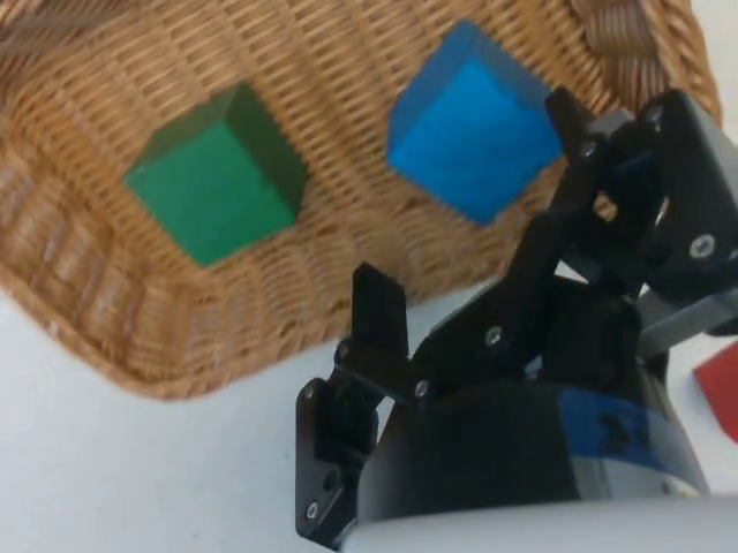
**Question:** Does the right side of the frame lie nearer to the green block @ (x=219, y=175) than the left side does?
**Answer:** no

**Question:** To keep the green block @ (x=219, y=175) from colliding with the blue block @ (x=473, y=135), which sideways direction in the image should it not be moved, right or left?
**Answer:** right

